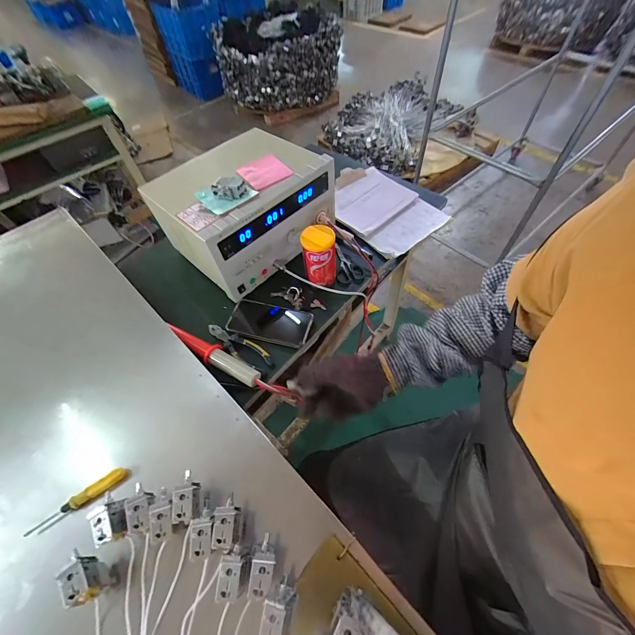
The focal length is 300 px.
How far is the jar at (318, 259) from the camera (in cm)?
60.9
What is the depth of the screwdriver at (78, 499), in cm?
40.4
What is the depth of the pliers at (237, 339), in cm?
58.3
